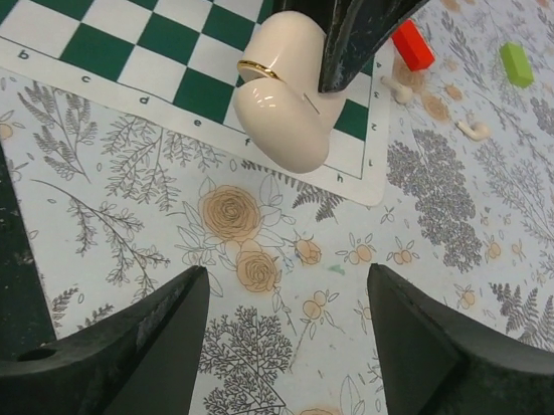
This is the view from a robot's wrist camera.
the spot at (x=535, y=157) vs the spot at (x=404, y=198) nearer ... spot at (x=404, y=198)
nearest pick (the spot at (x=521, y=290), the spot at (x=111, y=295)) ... spot at (x=111, y=295)
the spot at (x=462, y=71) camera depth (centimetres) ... 44.9
